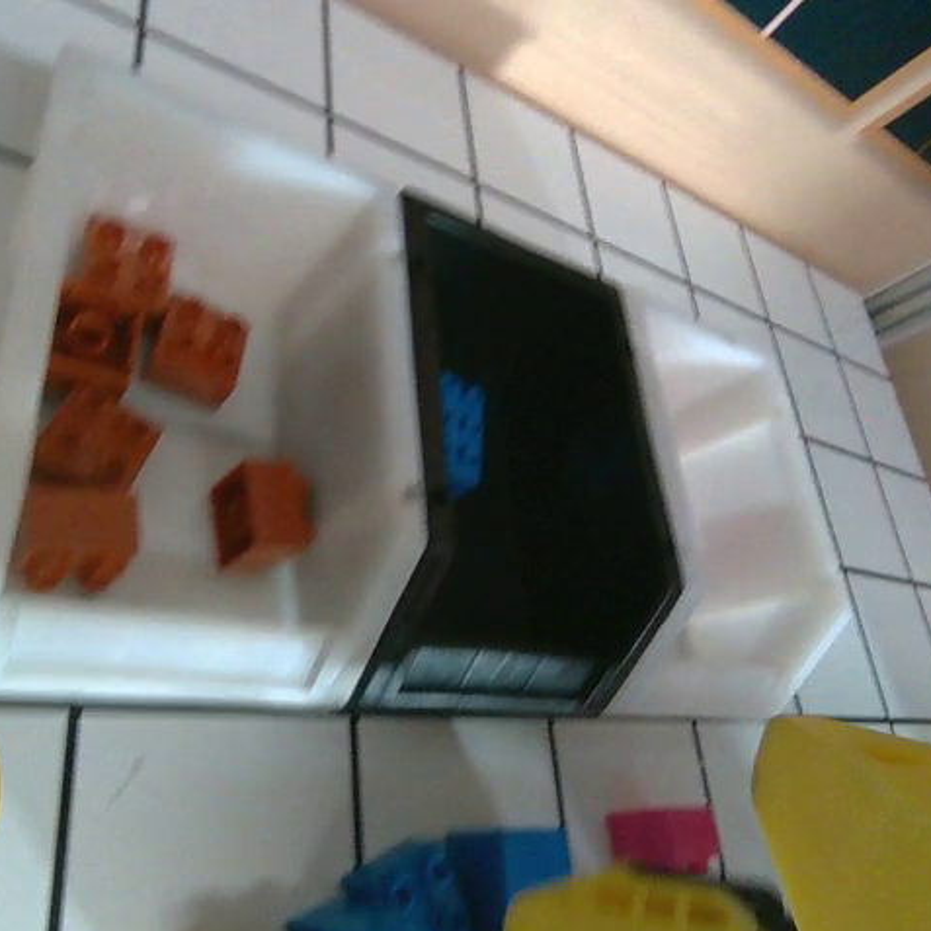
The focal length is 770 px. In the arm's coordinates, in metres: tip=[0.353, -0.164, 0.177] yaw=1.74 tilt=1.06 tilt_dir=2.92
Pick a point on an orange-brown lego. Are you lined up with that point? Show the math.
Orange-brown lego: at (262, 526)
Going straight down, the gripper lands at: (41, 817)
Offset right in the image ≈ 0.045 m
Offset up in the image ≈ 0.088 m
Image right, in the arm's axes = (cos(yaw), sin(yaw)) = (cos(1.74), sin(1.74)) = (-0.168, 0.986)
Image up, in the arm's axes = (-sin(yaw), cos(yaw)) = (-0.986, -0.168)
Move = offset right * image right + offset up * image up = 0.045 * (-0.168, 0.986) + 0.088 * (-0.986, -0.168) = (-0.094, 0.030) m
New position = tip + move = (0.353, -0.164) + (-0.094, 0.030) = (0.259, -0.134) m
Length of the move = sqrt((-0.094)^2 + 0.030^2) = 0.099 m
Lined up (within 0.02 m)? 0.099 >= 0.02, so no
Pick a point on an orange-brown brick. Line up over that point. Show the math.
Orange-brown brick: at (198, 352)
Going straight down, the gripper lands at: (41, 817)
Offset right in the image ≈ 0.021 m
Offset up in the image ≈ 0.154 m
Image right, in the arm's axes = (cos(yaw), sin(yaw)) = (cos(1.74), sin(1.74)) = (-0.168, 0.986)
Image up, in the arm's axes = (-sin(yaw), cos(yaw)) = (-0.986, -0.168)
Move = offset right * image right + offset up * image up = 0.021 * (-0.168, 0.986) + 0.154 * (-0.986, -0.168) = (-0.155, -0.005) m
New position = tip + move = (0.353, -0.164) + (-0.155, -0.005) = (0.198, -0.169) m
Length of the move = sqrt((-0.155)^2 + (-0.005)^2) = 0.155 m
Lined up before moving (within 0.02 m)? 0.155 >= 0.02, so no
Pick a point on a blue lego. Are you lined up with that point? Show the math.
Blue lego: at (463, 395)
Going straight down, the gripper lands at: (41, 817)
Offset right in the image ≈ 0.142 m
Offset up in the image ≈ 0.176 m
Image right, in the arm's axes = (cos(yaw), sin(yaw)) = (cos(1.74), sin(1.74)) = (-0.168, 0.986)
Image up, in the arm's axes = (-sin(yaw), cos(yaw)) = (-0.986, -0.168)
Move = offset right * image right + offset up * image up = 0.142 * (-0.168, 0.986) + 0.176 * (-0.986, -0.168) = (-0.197, 0.110) m
New position = tip + move = (0.353, -0.164) + (-0.197, 0.110) = (0.156, -0.054) m
Length of the move = sqrt((-0.197)^2 + 0.110^2) = 0.226 m
Lined up (within 0.02 m)? 0.226 >= 0.02, so no
